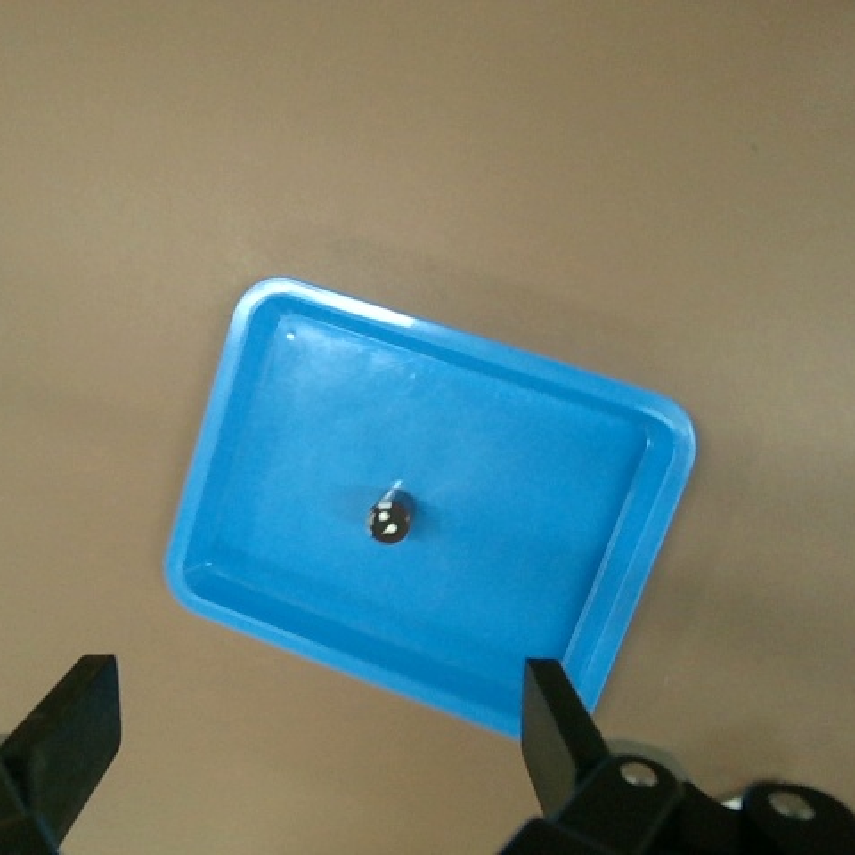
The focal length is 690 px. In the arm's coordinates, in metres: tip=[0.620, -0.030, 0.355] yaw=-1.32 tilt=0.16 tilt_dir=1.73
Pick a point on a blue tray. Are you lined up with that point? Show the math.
Blue tray: at (542, 467)
Where the gripper would land: (426, 481)
Error right in the picture ≈ 0.084 m
Error up in the picture ≈ 0.010 m
Picture right, in the arm's axes = (cos(yaw), sin(yaw)) = (cos(-1.32), sin(-1.32)) = (0.248, -0.969)
Picture up, in the arm's axes = (-sin(yaw), cos(yaw)) = (0.969, 0.248)
Move = error right × picture right + error up × picture up = 0.084 × (0.248, -0.969) + 0.010 × (0.969, 0.248) = (0.031, -0.079) m
Goal = tip + move = (0.620, -0.030) + (0.031, -0.079) = (0.651, -0.109) m
Distance to move = √(0.031² + (-0.079)²) = 0.085 m
Lined up (within 0.02 m)? 0.085 ≥ 0.02, so no
